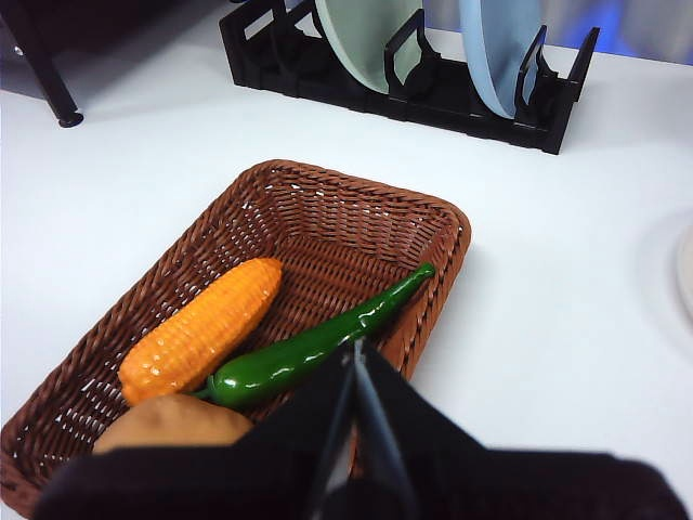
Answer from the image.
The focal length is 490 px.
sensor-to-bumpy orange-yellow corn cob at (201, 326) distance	31 cm
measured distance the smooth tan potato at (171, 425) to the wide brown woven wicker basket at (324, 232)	21 cm
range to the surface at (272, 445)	8 cm
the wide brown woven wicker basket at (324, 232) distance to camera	42 cm
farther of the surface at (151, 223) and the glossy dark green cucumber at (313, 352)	The surface at (151, 223)
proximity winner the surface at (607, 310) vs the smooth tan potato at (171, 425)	The smooth tan potato at (171, 425)
